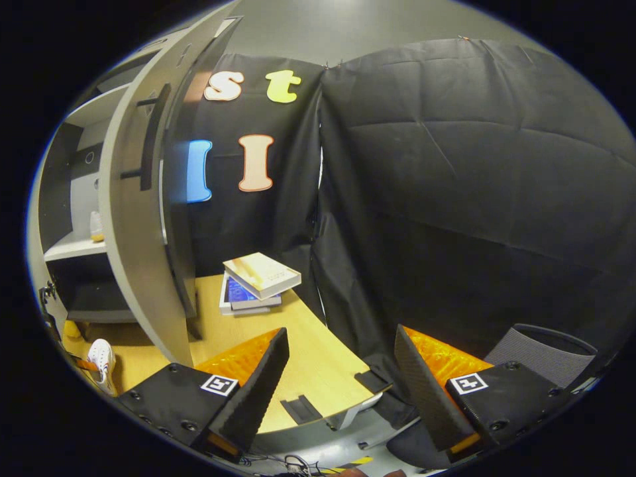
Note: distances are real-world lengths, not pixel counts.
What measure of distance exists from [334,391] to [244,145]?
1053 millimetres

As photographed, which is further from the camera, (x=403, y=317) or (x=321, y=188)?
(x=321, y=188)

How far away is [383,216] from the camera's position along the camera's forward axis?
2.396ft

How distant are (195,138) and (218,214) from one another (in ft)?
1.315

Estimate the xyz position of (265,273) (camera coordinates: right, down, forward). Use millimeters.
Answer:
(-188, 140, 724)

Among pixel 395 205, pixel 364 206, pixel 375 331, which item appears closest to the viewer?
pixel 395 205

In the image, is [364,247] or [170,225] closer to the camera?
[170,225]

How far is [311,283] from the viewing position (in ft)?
3.766

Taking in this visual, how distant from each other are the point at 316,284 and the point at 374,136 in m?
0.877

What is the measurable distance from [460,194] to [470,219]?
0.084 meters

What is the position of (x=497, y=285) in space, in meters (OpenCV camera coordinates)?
(0.500, 0.151, 0.424)

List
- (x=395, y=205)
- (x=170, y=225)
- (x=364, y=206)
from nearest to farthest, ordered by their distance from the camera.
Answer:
(x=170, y=225), (x=395, y=205), (x=364, y=206)

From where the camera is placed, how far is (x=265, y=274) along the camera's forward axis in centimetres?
71.9

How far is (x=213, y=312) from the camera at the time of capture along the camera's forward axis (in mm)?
618

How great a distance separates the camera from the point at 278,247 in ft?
3.655

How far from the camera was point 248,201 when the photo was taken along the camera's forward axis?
37.22 inches

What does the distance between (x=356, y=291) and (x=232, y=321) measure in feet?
1.999

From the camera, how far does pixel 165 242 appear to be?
363 millimetres

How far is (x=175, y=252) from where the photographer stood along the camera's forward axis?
1.265ft

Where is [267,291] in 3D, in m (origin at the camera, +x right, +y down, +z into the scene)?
(-0.164, 0.190, 0.642)

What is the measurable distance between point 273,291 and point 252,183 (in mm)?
573

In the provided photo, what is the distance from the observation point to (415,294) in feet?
2.197

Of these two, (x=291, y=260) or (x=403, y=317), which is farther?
(x=291, y=260)
